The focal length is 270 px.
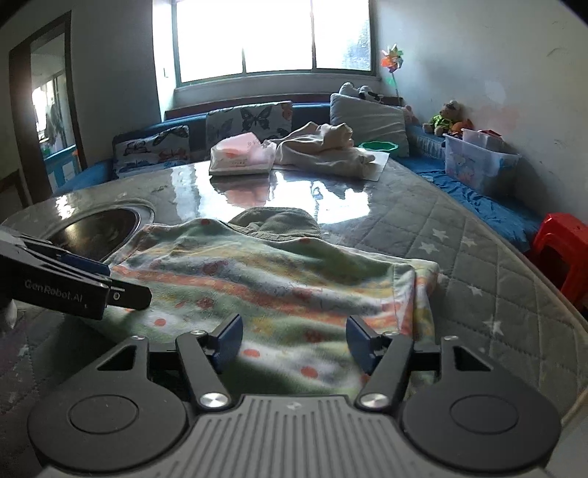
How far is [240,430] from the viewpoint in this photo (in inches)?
1.85

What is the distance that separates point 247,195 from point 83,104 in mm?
2303

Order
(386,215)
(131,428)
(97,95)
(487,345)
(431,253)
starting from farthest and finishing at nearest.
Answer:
(97,95)
(386,215)
(431,253)
(487,345)
(131,428)

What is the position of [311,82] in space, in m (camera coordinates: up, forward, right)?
(1.707, 2.320, 0.167)

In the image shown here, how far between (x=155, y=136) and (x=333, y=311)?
198.2cm

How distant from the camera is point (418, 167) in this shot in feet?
5.018

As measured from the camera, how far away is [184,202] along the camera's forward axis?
41.5 centimetres

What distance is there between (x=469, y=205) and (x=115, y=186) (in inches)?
52.67

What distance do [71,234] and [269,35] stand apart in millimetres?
2809

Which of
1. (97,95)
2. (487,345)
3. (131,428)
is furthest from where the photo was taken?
(97,95)

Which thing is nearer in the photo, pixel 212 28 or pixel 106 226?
pixel 106 226

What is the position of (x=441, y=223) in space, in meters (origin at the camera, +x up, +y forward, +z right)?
(0.041, 0.318, 0.191)

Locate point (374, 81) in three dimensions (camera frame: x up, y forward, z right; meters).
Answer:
(1.853, 2.399, 0.855)

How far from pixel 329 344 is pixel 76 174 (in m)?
4.158

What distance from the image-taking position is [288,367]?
0.476ft

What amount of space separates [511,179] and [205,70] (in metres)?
2.792

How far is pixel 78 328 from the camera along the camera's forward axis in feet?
0.618

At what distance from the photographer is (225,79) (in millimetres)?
2179

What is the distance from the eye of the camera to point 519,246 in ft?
2.704

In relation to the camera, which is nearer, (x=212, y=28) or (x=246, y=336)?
(x=246, y=336)

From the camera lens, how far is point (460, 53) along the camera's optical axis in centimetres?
122.0

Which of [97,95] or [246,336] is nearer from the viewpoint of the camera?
[246,336]

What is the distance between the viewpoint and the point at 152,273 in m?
0.224
